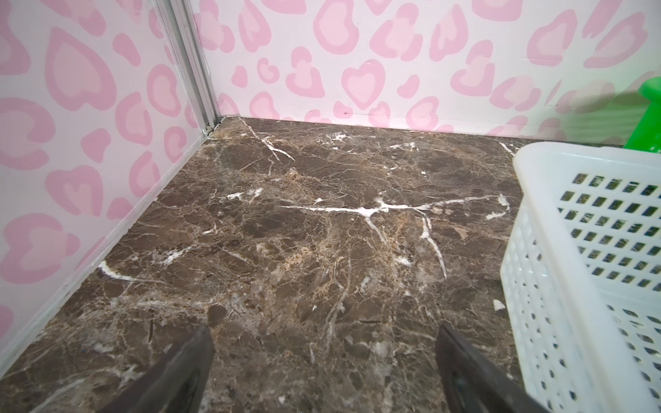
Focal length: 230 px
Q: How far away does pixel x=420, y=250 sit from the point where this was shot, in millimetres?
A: approx. 235 mm
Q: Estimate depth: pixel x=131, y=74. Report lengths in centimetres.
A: approx. 30.9 cm
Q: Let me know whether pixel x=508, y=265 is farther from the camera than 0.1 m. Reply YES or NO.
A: YES
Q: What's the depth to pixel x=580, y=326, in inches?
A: approx. 3.6 in
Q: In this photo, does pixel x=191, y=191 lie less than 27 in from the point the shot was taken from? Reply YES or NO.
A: YES
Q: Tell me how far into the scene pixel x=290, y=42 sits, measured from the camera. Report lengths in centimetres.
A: approx. 37.5 cm
